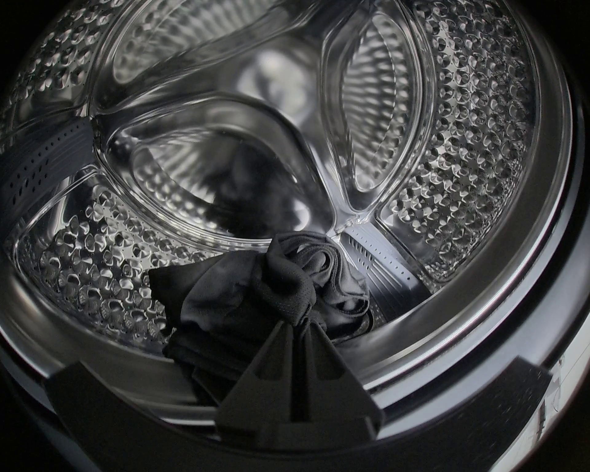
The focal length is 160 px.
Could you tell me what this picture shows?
It shows a view into a washing machine's metal drum, with crumpled dark cloth near the bottom and a black gripper in front of it.

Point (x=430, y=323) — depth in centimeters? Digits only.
8.3

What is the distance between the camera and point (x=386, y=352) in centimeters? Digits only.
8.2

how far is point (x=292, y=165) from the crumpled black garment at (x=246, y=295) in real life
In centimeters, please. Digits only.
16.3

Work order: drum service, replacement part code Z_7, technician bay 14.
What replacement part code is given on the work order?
The replacement part code is Z_7.

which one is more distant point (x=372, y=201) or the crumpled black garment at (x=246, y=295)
point (x=372, y=201)

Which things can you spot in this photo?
I can see a shiny metal drum, some crumpled dark fabric, and a black gripper.

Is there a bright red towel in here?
No, there isn't.

